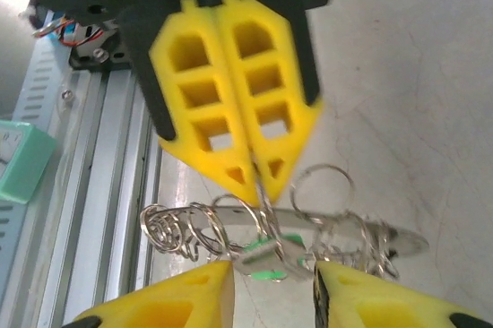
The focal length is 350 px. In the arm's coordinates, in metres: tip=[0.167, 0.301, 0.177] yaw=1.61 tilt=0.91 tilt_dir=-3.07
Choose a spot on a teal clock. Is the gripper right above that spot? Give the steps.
Teal clock: at (18, 150)
Spot straight below the gripper: (283, 302)
Gap right in the picture: about -0.206 m
Gap up in the picture: about 0.109 m
Picture right, in the arm's axes = (cos(yaw), sin(yaw)) = (cos(1.61), sin(1.61)) = (-0.039, 0.999)
Picture up, in the arm's axes = (-sin(yaw), cos(yaw)) = (-0.999, -0.039)
Move = gap right * picture right + gap up * picture up = -0.206 * (-0.039, 0.999) + 0.109 * (-0.999, -0.039) = (-0.101, -0.210) m
Goal = tip + move = (0.167, 0.301) + (-0.101, -0.210) = (0.066, 0.091) m
Length of the move = sqrt((-0.101)^2 + (-0.210)^2) = 0.233 m
Lined up (within 0.02 m)? 0.233 >= 0.02, so no
